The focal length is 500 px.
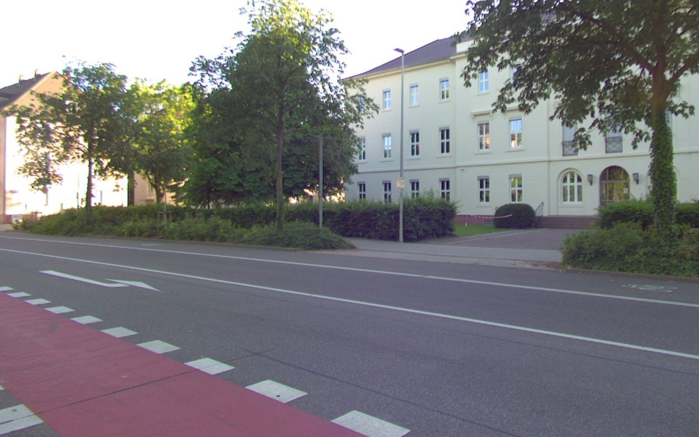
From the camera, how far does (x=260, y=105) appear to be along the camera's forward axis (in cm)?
1839

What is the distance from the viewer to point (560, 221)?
99.6ft

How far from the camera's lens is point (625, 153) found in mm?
29780

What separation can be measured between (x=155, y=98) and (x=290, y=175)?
21.9 meters

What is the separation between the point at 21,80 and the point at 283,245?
203ft

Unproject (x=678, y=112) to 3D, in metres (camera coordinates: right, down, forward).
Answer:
(8.72, -2.73, 12.55)

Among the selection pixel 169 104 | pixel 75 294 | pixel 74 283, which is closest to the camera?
pixel 75 294

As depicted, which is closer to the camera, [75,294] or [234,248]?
[75,294]

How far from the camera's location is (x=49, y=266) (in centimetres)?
1340

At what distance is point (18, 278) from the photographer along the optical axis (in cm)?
1127

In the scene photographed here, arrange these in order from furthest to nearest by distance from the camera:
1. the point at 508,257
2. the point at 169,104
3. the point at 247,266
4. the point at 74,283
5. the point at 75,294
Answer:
the point at 169,104 → the point at 508,257 → the point at 247,266 → the point at 74,283 → the point at 75,294

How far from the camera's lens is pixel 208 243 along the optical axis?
878 inches

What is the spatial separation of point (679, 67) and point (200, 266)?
14092 mm

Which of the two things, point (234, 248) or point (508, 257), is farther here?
point (234, 248)

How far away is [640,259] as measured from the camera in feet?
36.4

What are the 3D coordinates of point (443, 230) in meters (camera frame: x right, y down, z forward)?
(4.65, 0.59, 24.35)

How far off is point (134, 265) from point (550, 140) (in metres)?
28.3

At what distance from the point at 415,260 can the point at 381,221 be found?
27.1ft

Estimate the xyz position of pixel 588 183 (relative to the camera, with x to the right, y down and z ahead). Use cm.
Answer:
(1558, -222, 3148)

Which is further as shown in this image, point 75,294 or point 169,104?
point 169,104

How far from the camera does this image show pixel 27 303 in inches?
321

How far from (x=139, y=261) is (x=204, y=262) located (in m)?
1.92

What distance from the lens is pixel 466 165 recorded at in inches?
1485
